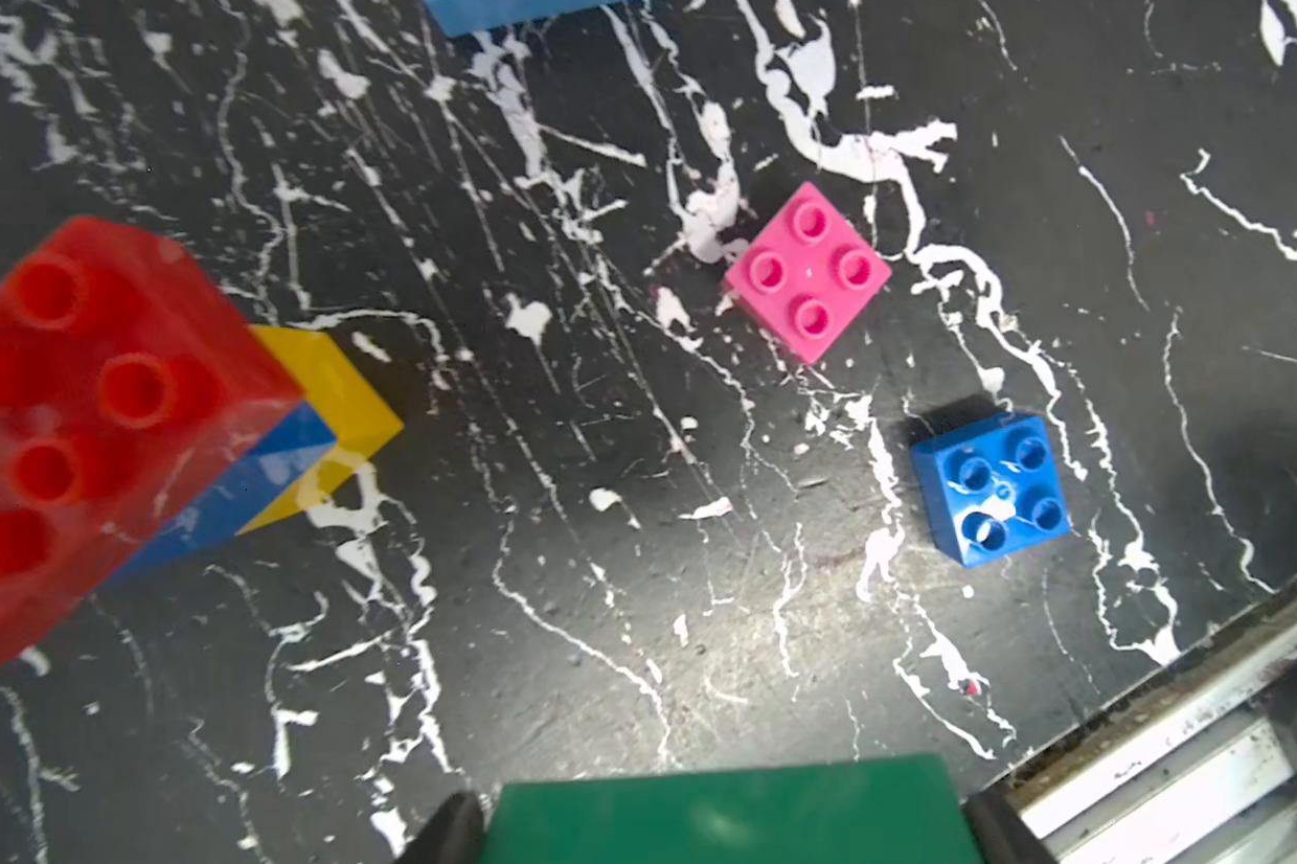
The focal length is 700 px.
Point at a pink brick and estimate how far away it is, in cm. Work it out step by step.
Position in the image: (808, 273)
Opposite edges: (763, 325), (851, 227)
Apparent span = sqrt((851 - 763)^2 + (325 - 227)^2) = 132 px
Physical span: about 3.3 cm
Depth = focal length * physical span / apparent span = 700 * 3.3 / 132 = 17.5 cm
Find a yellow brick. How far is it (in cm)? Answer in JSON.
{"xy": [341, 394], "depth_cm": 17.5}
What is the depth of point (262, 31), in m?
0.184
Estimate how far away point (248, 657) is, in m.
0.195
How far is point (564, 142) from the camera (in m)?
0.192
